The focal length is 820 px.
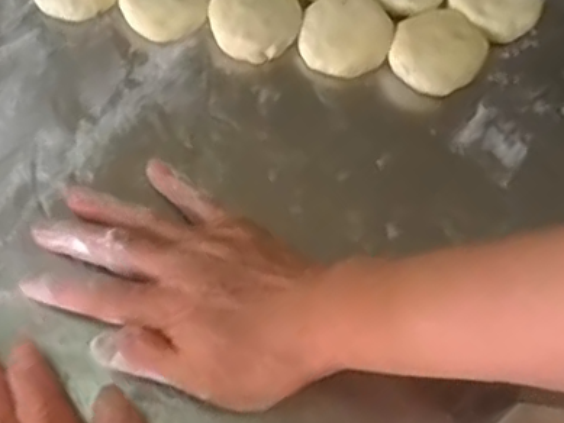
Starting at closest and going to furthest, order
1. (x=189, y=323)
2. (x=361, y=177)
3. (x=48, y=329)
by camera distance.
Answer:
(x=189, y=323) → (x=48, y=329) → (x=361, y=177)

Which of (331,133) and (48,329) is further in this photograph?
(331,133)

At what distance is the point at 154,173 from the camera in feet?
1.584

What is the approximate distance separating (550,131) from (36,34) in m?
0.331

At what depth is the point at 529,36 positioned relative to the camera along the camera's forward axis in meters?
0.558

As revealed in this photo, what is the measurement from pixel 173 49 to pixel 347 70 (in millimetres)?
111

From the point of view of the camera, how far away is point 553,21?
0.563 metres

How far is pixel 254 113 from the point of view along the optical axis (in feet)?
1.678

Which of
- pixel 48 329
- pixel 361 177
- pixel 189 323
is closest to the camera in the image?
pixel 189 323

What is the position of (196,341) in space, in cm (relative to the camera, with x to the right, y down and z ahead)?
(-4.3, 6.5, 40.5)

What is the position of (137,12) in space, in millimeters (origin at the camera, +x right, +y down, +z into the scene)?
(-92, -126, 513)

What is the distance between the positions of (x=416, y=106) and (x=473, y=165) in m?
0.053

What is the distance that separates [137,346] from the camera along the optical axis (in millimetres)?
406

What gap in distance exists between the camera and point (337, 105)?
20.60 inches

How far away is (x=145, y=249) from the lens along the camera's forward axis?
0.437 meters

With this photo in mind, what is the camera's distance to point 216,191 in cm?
49.4

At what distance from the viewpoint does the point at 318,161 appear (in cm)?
50.0

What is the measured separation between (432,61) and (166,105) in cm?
16.6

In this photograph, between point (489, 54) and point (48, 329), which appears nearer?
point (48, 329)

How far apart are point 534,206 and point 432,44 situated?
0.117m

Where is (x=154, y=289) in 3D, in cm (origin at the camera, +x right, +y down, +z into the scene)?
(-6.7, 4.1, 42.4)

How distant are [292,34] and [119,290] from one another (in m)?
0.207

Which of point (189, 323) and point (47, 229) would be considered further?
point (47, 229)
